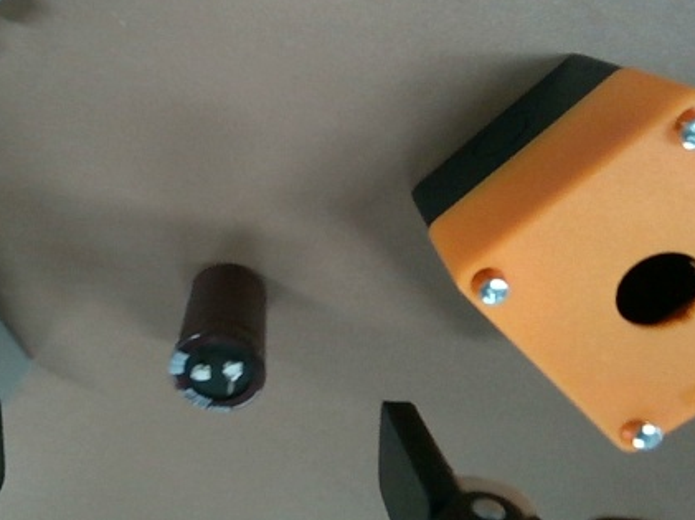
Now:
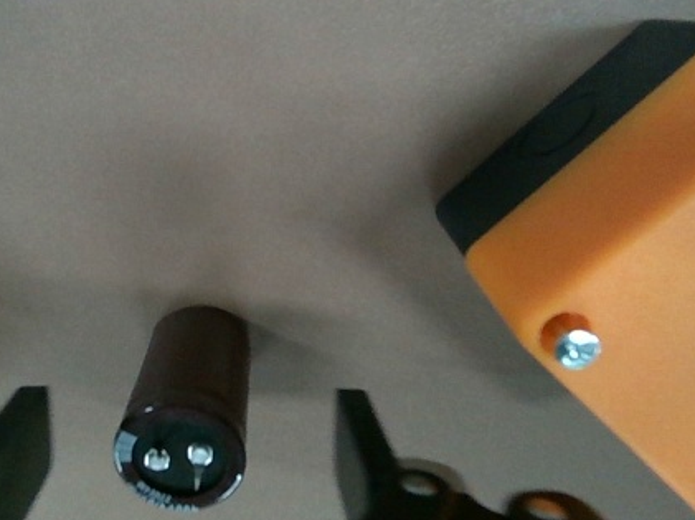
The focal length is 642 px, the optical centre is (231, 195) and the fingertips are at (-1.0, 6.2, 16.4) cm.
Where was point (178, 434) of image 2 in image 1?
[217, 354]
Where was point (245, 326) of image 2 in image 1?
[263, 280]
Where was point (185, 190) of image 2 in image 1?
[220, 174]
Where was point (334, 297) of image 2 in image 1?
[332, 259]
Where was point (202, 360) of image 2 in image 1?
[233, 303]
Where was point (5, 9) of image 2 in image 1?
[86, 34]
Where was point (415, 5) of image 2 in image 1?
[400, 39]
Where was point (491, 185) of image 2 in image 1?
[452, 176]
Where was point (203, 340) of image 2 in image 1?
[232, 289]
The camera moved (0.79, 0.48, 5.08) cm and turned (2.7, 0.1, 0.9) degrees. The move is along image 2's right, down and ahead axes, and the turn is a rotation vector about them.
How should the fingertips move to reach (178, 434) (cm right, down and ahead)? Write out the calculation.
In image 1: (217, 354)
Lens distortion: small
Corrected for the turn = (217, 354) rotated by (-2.7, -0.1, -0.9) degrees = (218, 387)
Parallax in y = 387 − 434 = -47 px
Pixels from centre = 387 − 195 = 192 px
Depth = (focal length × move down − pixels from centre × move ahead) ÷ parallax = (642 × 0.48 − 192 × 5.08) ÷ (-47) = (308.16 − 975.36) ÷ (-47) = -667.2 ÷ (-47) = 14.2 cm
Right of the camera = (x − centre x) × depth ÷ focal length = (178 − 231) × 14.2 ÷ 642 = -1.2 cm
Down from the camera = (y − centre y) × depth ÷ focal length = (434 − 195) × 14.2 ÷ 642 = 5.3 cm
Offset = (right, down, depth) − fingertips = (-1.2, 5.3, 14.2) − (-1.0, 6.2, 16.4) = (-0.2, -0.9, -2.2) cm
If I closed now, would that point be between the fingertips? maybe
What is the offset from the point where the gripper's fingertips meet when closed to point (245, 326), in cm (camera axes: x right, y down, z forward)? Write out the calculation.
In image 1: (263, 280)
Lens distortion: small
Corrected for the turn = (263, 280) rotated by (-2.7, -0.1, -0.9) degrees = (264, 310)
Parallax in x = 264 − 245 = 19 px
Pixels from centre = 264 − 231 = 33 px
Depth = (focal length × move right − pixels from centre × move ahead) ÷ parallax = (642 × 0.79 − 33 × 5.08) ÷ 19 = (507.18 − 167.64) ÷ 19 = 339.54 ÷ 19 = 17.9 cm
Right of the camera = (x − centre x) × depth ÷ focal length = (245 − 231) × 17.9 ÷ 642 = 0.4 cm
Down from the camera = (y − centre y) × depth ÷ focal length = (326 − 195) × 17.9 ÷ 642 = 3.7 cm
Offset = (right, down, depth) − fingertips = (0.4, 3.7, 17.9) − (-1.0, 6.2, 16.4) = (1.4, -2.5, 1.5) cm
If I closed now, would that point be between the fingertips? no
